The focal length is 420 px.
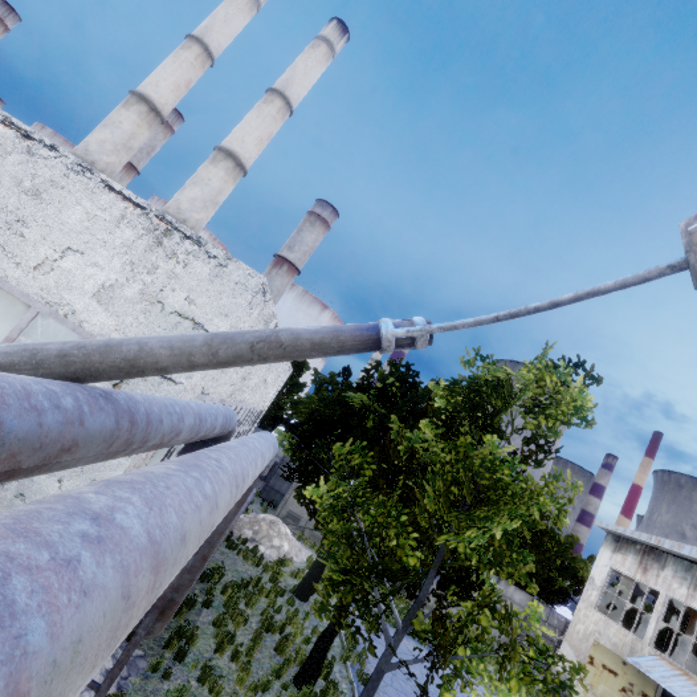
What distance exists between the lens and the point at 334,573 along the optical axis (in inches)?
281

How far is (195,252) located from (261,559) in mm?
13719

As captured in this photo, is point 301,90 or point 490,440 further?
point 301,90

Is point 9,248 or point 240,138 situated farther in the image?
point 240,138

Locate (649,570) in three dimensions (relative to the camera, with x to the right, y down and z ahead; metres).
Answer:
(16.43, 12.04, 22.37)

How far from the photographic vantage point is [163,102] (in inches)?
1201

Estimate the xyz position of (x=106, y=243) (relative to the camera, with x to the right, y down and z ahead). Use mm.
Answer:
(-4865, -2153, 8894)

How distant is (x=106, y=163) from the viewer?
2927 centimetres

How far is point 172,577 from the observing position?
6.47 ft

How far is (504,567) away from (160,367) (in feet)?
25.8

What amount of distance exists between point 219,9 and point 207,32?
2276 millimetres

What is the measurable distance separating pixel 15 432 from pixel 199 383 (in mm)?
7410

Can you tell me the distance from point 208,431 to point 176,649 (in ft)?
24.3

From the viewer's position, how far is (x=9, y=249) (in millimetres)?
8702

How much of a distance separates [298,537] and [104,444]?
23833mm

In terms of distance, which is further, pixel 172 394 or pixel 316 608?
pixel 172 394

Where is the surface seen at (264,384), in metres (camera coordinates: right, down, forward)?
(-3.62, 1.57, 18.99)

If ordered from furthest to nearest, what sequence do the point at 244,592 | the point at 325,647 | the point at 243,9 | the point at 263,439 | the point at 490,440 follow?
the point at 243,9 → the point at 244,592 → the point at 325,647 → the point at 490,440 → the point at 263,439

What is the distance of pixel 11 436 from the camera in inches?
82.8

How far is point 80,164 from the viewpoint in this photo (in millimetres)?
9093

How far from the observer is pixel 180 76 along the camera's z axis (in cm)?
3069

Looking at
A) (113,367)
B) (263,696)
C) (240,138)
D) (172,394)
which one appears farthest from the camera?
(240,138)

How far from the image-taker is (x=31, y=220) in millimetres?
8823
